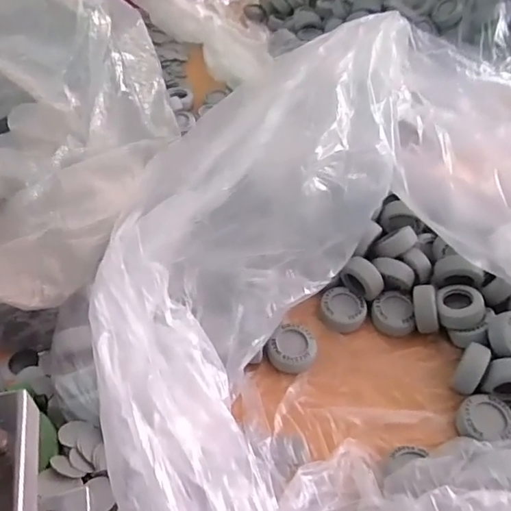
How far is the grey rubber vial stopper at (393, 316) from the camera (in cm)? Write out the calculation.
Edge pixels: (393, 291), (393, 336)
Physical span ~ 5.1 cm
Span in the image = 336 - 291 = 45 px
Focal length ~ 510 px
Depth = focal length * physical span / span in the image = 510 * 5.1 / 45 = 57.8 cm
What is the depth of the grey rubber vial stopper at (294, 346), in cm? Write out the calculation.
Edge pixels: (266, 349), (317, 349)
Physical span ~ 5.4 cm
Span in the image = 317 - 266 = 51 px
Depth = focal length * physical span / span in the image = 510 * 5.4 / 51 = 54.0 cm
